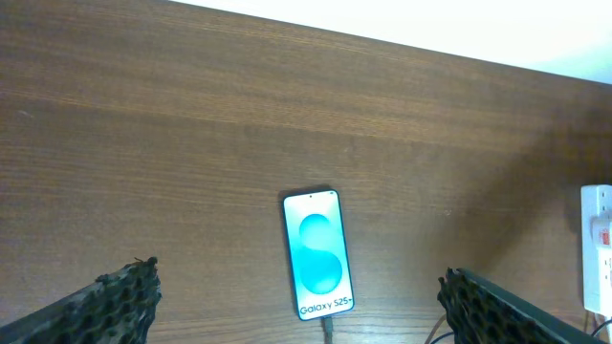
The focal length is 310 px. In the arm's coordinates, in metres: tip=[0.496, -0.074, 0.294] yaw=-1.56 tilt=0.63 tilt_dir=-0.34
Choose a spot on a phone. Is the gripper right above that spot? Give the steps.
Phone: pixel (311, 209)
Spot straight below the gripper: (245, 230)
Error right in the image ≈ 0.081 m
Error up in the image ≈ 0.027 m
Image right, in the arm's axes = (cos(yaw), sin(yaw)) = (cos(-1.56), sin(-1.56)) = (0.011, -1.000)
Image up, in the arm's axes = (-sin(yaw), cos(yaw)) = (1.000, 0.011)
Move = error right · image right + error up · image up = 0.081 · (0.011, -1.000) + 0.027 · (1.000, 0.011) = (0.028, -0.081) m
Target = tip + move = (0.496, -0.074) + (0.028, -0.081) = (0.524, -0.155) m
Distance to move = √(0.028² + (-0.081)²) = 0.086 m
Lined up (within 0.02 m)? 0.086 ≥ 0.02, so no
